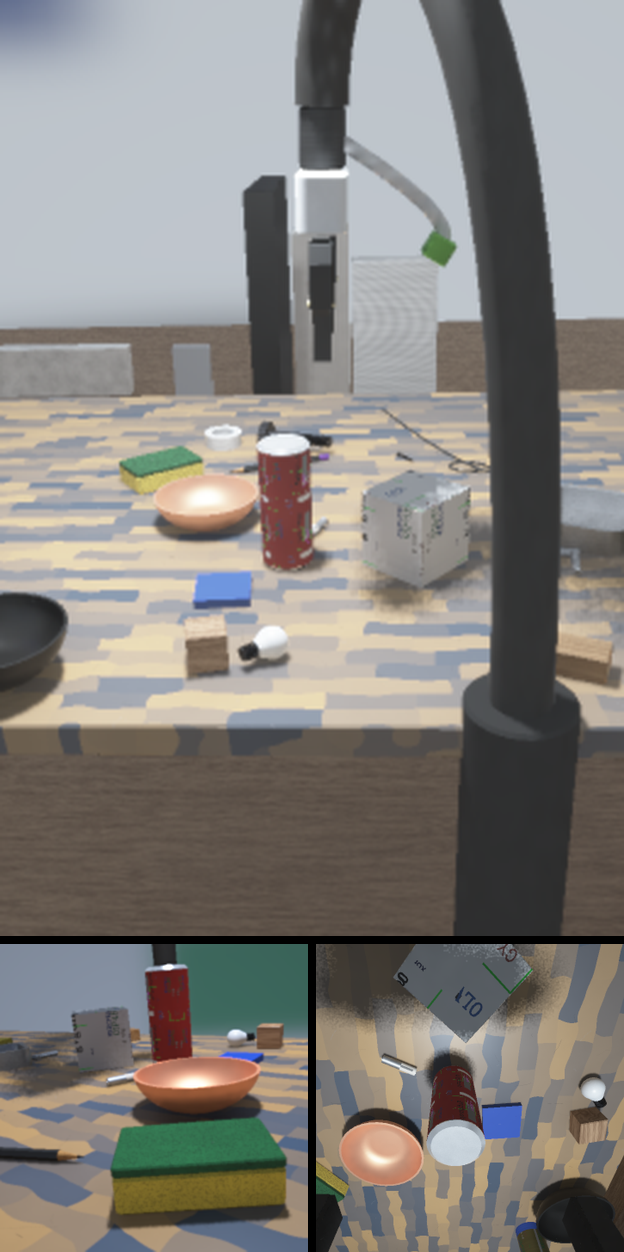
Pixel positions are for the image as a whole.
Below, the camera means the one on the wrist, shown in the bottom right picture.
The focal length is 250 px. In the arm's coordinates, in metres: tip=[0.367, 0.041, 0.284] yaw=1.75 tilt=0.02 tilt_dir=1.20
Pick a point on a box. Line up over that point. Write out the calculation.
Box: at (462, 968)
Going straight down, the gripper lands at: (448, 1051)
Gap right in the picture ≈ 0.010 m
Gap up in the picture ≈ 0.093 m
Picture right, in the arm's axes = (cos(yaw), sin(yaw)) = (cos(1.75), sin(1.75)) = (-0.178, 0.984)
Picture up, in the arm's axes = (-sin(yaw), cos(yaw)) = (-0.984, -0.178)
Move = gap right · picture right + gap up · picture up = 0.010 · (-0.178, 0.984) + 0.093 · (-0.984, -0.178) = (-0.093, -0.007) m
New position = tip + move = (0.367, 0.041) + (-0.093, -0.007) = (0.274, 0.034) m
Length of the move = √((-0.093)² + (-0.007)²) = 0.093 m
Lined up before moving (within 0.02 m)? 0.093 ≥ 0.02, so no
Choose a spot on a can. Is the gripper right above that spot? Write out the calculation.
Can: at (455, 1119)
Going straight down, the gripper lands at: (448, 1051)
Gap right in the picture ≈ 0.004 m
Gap up in the picture ≈ -0.017 m
Picture right, in the arm's axes = (cos(yaw), sin(yaw)) = (cos(1.75), sin(1.75)) = (-0.178, 0.984)
Picture up, in the arm's axes = (-sin(yaw), cos(yaw)) = (-0.984, -0.178)
Move = gap right · picture right + gap up · picture up = 0.004 · (-0.178, 0.984) + (-0.017) · (-0.984, -0.178) = (0.016, 0.007) m
New position = tip + move = (0.367, 0.041) + (0.016, 0.007) = (0.383, 0.048) m
Length of the move = √(0.016² + 0.007²) = 0.017 m
Lined up (within 0.02 m)? 0.017 < 0.02, so yes
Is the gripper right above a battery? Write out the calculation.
Battery: at (398, 1064)
Going straight down, the gripper lands at: (448, 1051)
Gap right in the picture ≈ -0.063 m
Gap up in the picture ≈ -0.014 m
Picture right, in the arm's axes = (cos(yaw), sin(yaw)) = (cos(1.75), sin(1.75)) = (-0.178, 0.984)
Picture up, in the arm's axes = (-sin(yaw), cos(yaw)) = (-0.984, -0.178)
Move = gap right · picture right + gap up · picture up = -0.063 · (-0.178, 0.984) + (-0.014) · (-0.984, -0.178) = (0.025, -0.059) m
New position = tip + move = (0.367, 0.041) + (0.025, -0.059) = (0.392, -0.018) m
Length of the move = √(0.025² + (-0.059)²) = 0.064 m
Lined up (within 0.02 m)? 0.064 ≥ 0.02, so no
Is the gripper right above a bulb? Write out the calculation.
Bulb: at (594, 1091)
Going straight down, the gripper lands at: (448, 1051)
Gap right in the picture ≈ 0.181 m
Gap up in the picture ≈ -0.043 m
Picture right, in the arm's axes = (cos(yaw), sin(yaw)) = (cos(1.75), sin(1.75)) = (-0.178, 0.984)
Picture up, in the arm's axes = (-sin(yaw), cos(yaw)) = (-0.984, -0.178)
Move = gap right · picture right + gap up · picture up = 0.181 · (-0.178, 0.984) + (-0.043) · (-0.984, -0.178) = (0.010, 0.186) m
New position = tip + move = (0.367, 0.041) + (0.010, 0.186) = (0.377, 0.227) m
Length of the move = √(0.010² + 0.186²) = 0.186 m
Lined up (within 0.02 m)? 0.186 ≥ 0.02, so no
